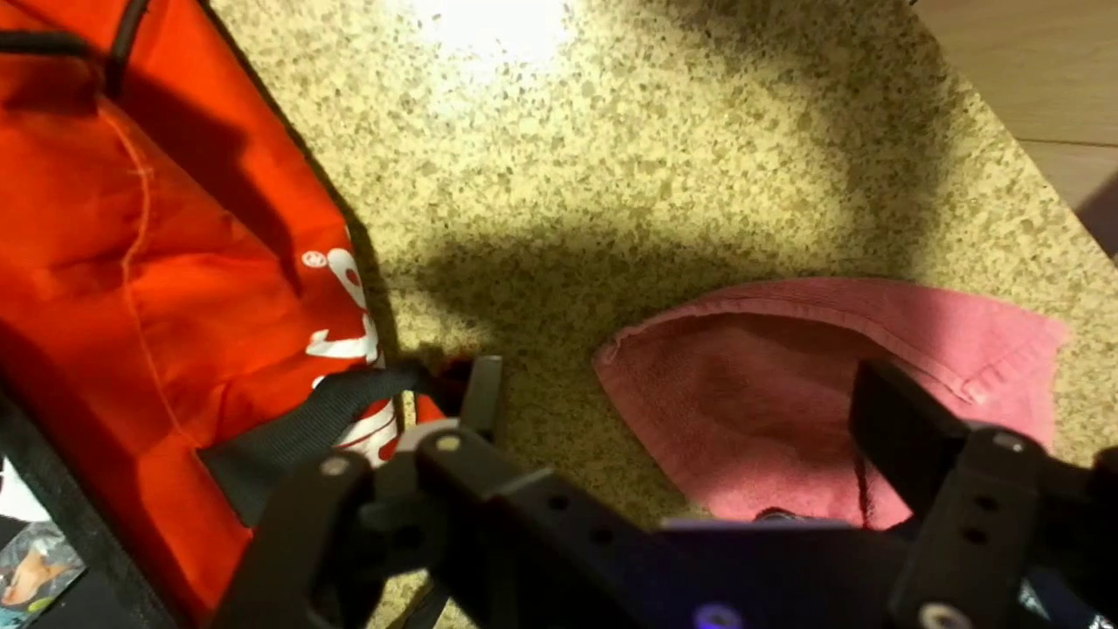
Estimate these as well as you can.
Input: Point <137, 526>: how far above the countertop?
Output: 144 mm
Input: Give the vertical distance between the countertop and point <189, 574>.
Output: 139 mm
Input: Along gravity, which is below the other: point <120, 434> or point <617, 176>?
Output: point <617, 176>
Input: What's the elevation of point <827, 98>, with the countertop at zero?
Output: 0 mm
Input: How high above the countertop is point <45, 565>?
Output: 48 mm
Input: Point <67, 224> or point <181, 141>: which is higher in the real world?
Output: point <67, 224>
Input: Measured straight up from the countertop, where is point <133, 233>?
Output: 141 mm
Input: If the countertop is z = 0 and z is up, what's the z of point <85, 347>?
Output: 130 mm
